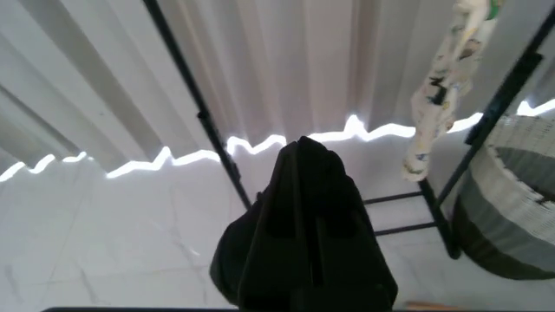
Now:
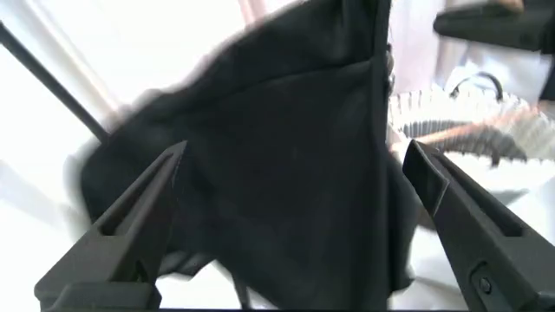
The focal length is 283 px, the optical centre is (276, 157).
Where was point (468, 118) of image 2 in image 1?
out of view
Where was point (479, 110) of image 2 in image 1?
out of view
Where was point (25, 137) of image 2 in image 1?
[106, 48]
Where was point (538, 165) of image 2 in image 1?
out of view
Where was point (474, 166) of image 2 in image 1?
out of view
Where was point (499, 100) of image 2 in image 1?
out of view
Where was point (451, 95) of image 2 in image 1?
out of view
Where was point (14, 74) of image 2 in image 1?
out of view
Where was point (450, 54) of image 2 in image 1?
out of view
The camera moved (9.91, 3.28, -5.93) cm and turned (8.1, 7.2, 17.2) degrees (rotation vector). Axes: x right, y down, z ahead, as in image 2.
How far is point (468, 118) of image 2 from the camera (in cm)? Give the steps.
In image 1: out of view, so can't triangulate
Depth ≈ 101.8 cm
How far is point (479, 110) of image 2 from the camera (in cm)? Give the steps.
In image 1: out of view, so can't triangulate
Depth ≈ 98.3 cm
